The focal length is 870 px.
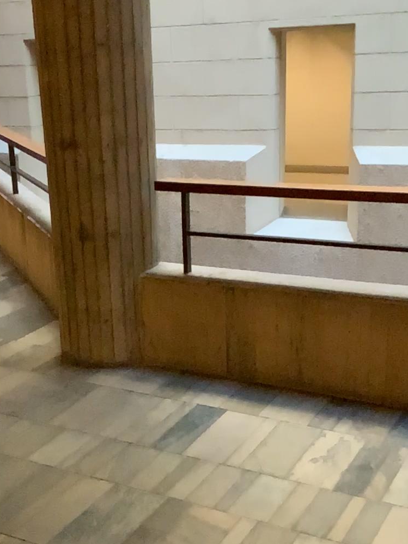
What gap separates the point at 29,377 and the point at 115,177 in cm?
105

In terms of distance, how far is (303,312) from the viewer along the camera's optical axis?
3.90 m

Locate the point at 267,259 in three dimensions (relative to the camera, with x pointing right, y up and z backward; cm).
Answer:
(31, 6, -429)

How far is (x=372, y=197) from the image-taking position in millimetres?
3654

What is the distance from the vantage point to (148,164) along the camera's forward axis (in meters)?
4.21

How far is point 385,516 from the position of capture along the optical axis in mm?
2930

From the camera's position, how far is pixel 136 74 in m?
4.06

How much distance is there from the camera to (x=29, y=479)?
3211 millimetres

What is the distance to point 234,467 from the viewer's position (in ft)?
10.8

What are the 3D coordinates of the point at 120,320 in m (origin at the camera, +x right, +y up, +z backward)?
(-0.41, -0.24, -4.24)

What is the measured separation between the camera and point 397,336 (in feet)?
12.3

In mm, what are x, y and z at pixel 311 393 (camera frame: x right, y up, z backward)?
(484, -549, -3938)

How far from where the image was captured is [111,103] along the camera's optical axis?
400cm
